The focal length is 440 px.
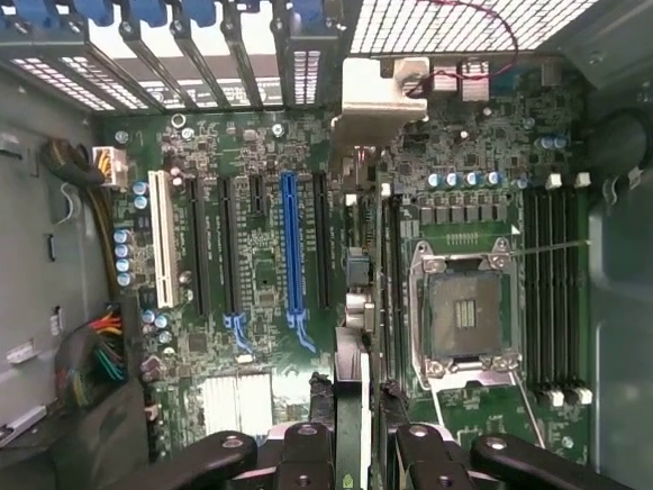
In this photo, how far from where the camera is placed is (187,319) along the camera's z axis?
0.960 feet

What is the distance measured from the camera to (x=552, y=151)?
304mm

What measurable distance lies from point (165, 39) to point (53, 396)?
18.1 centimetres

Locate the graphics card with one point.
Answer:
(354,488)

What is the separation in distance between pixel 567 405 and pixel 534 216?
0.14 m

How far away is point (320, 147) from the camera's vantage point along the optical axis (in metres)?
0.29

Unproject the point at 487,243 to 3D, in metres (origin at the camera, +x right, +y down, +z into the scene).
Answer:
(0.111, -0.001, 0.303)

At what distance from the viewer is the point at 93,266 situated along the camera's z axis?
0.900 ft

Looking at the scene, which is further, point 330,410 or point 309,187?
point 309,187

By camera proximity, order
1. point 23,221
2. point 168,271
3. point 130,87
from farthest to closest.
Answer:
point 168,271 → point 130,87 → point 23,221

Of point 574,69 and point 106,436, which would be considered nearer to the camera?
point 106,436

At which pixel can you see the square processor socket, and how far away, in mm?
[466,312], 303 mm

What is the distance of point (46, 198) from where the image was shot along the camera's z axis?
0.23 metres

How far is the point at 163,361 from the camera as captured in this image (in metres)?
0.29

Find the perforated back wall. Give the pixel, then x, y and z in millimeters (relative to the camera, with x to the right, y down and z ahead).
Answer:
(459, 18), at (65, -110, 216)

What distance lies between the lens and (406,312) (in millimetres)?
301

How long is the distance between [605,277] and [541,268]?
0.04 m

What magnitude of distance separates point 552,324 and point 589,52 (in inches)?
6.90

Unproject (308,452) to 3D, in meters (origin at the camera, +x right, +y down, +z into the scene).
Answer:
(-0.004, 0.045, 0.093)

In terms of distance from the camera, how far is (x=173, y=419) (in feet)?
0.97
